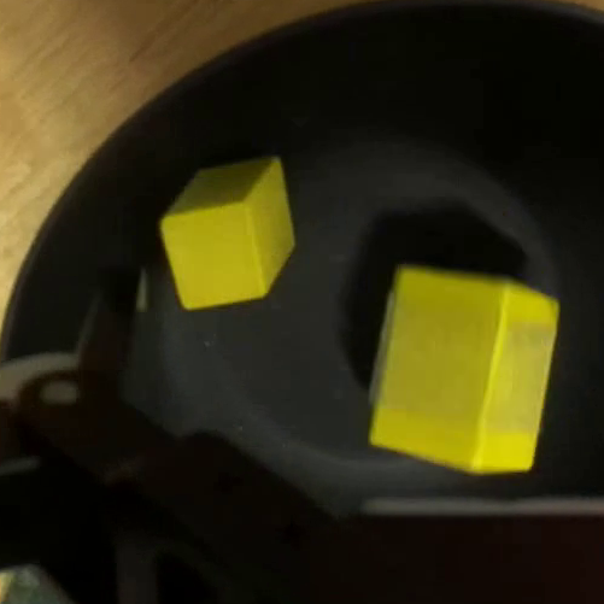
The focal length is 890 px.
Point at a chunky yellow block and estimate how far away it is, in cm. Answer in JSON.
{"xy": [461, 373], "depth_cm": 19.5}
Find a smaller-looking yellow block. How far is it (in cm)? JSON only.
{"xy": [228, 234], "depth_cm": 18.8}
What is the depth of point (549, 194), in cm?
20.7
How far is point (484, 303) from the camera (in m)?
0.192
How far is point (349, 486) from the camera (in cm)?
24.0
